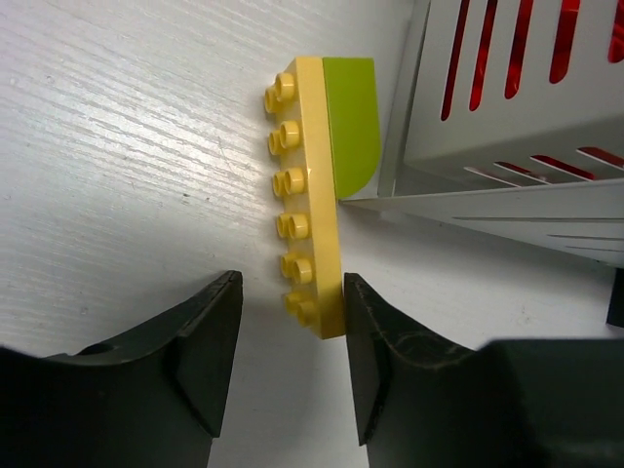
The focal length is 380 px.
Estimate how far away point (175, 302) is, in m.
0.146
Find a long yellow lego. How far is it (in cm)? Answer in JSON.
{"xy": [297, 97], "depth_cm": 12.9}
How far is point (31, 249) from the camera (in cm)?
12.9
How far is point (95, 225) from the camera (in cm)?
13.5
